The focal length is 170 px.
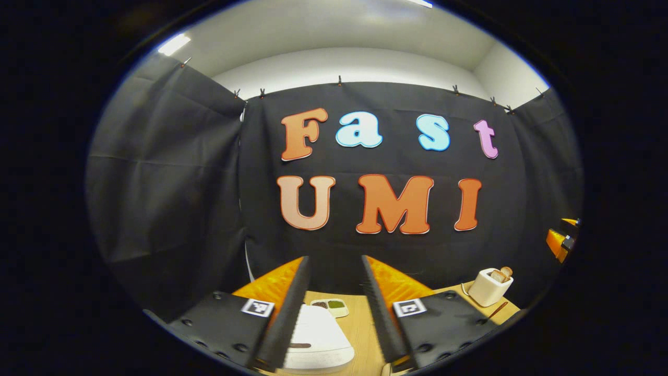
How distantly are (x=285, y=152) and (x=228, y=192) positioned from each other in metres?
0.456

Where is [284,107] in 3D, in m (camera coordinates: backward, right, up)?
(-0.966, -0.349, 0.643)

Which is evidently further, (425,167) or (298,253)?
(298,253)

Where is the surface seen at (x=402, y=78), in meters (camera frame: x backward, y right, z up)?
(-0.884, 0.486, 0.929)

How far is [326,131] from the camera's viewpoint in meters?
0.881

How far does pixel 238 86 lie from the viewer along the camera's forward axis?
1.081m

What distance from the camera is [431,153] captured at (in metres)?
0.746

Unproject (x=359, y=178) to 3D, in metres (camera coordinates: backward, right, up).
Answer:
(-0.813, 0.117, 0.069)

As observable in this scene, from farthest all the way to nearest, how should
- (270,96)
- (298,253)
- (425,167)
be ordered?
(270,96) > (298,253) > (425,167)

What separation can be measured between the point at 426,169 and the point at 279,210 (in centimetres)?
86.2

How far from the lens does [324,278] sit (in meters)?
0.845

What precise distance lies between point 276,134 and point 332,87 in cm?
51.1

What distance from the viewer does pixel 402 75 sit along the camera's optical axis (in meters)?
0.887

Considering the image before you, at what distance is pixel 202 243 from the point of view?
0.611 m

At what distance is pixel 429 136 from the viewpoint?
0.754 metres

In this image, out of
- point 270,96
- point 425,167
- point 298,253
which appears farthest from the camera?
point 270,96

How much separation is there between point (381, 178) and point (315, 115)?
1.882 feet

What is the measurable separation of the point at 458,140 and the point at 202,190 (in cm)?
142.6

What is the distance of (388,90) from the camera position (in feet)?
2.709

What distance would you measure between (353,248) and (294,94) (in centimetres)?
118.0

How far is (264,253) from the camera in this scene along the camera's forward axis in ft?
3.208

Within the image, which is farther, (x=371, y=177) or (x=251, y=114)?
(x=251, y=114)
